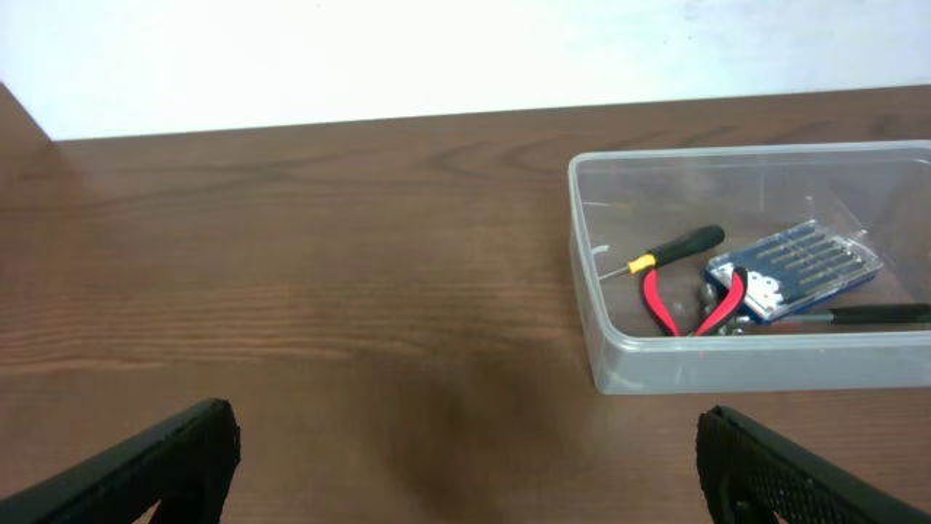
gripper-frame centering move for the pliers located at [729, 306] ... Right: 21 centimetres; down: 12 centimetres
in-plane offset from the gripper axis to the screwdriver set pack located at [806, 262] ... Right: 30 centimetres; down: 11 centimetres
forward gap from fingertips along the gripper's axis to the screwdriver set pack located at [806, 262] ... 31 centimetres
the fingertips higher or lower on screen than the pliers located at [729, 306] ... Lower
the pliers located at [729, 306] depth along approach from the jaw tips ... 25 centimetres
